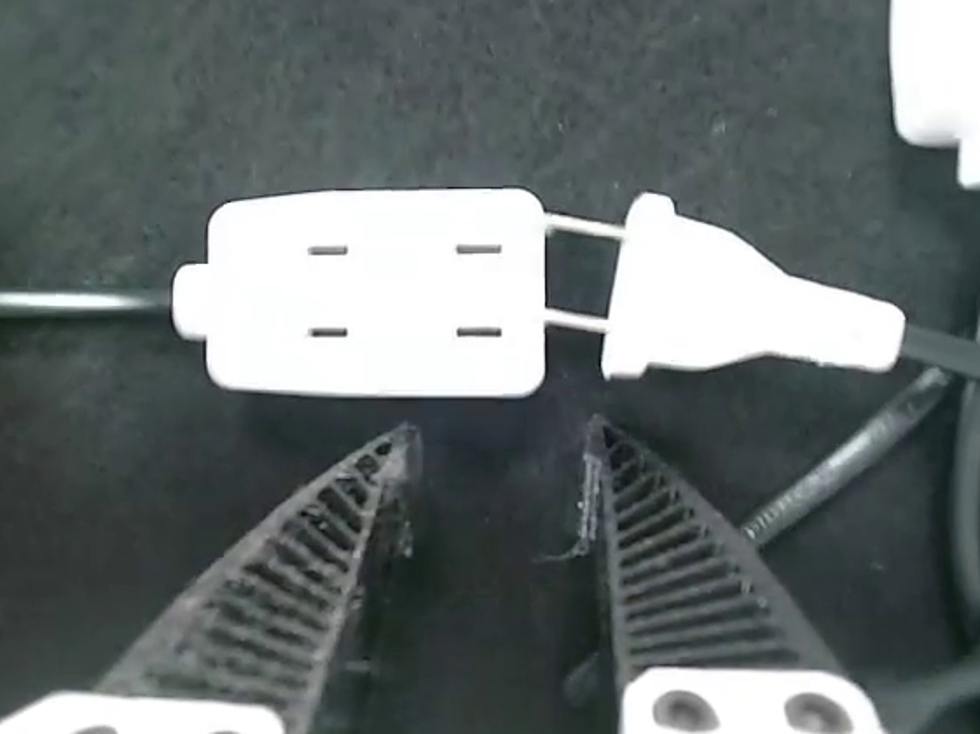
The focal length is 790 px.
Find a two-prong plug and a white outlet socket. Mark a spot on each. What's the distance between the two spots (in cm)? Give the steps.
Two-prong plug: at (732, 308), depth ≈ 11.5 cm
White outlet socket: at (371, 294), depth ≈ 11.6 cm
Gap in the image plane ≈ 5.3 cm
Depth gap = 11.6 − 11.5 = 0.1 cm
Total distance = √(gap in the image plane² + depth gap²) = √(5.3² + 0.1²) = 5.3 cm
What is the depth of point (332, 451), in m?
0.136
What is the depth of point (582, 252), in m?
0.134
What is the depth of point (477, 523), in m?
0.133
